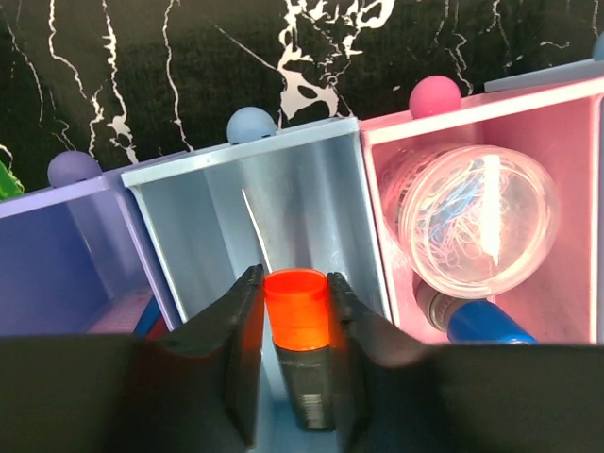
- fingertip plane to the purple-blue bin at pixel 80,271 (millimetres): 21
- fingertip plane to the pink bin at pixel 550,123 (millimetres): 33
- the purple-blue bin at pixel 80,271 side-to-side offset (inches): left by 4
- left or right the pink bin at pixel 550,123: right
